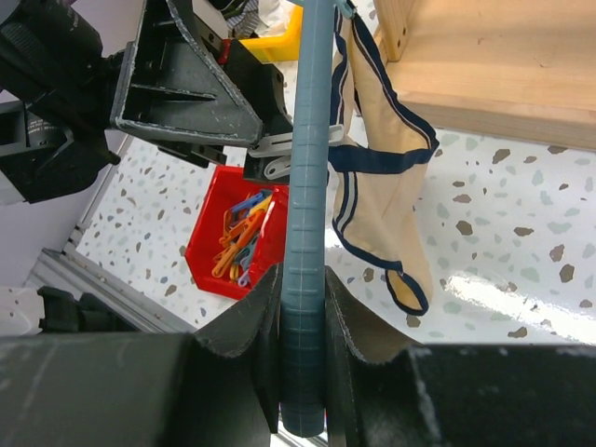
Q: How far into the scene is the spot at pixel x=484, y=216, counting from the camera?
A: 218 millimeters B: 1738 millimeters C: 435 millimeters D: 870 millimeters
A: C
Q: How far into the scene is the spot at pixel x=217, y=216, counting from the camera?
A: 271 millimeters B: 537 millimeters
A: B
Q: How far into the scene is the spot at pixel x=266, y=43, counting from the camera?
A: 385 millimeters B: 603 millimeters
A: B
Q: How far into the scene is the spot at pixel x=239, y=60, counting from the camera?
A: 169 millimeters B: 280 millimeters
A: B
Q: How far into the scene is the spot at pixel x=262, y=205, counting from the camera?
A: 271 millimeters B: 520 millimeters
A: B
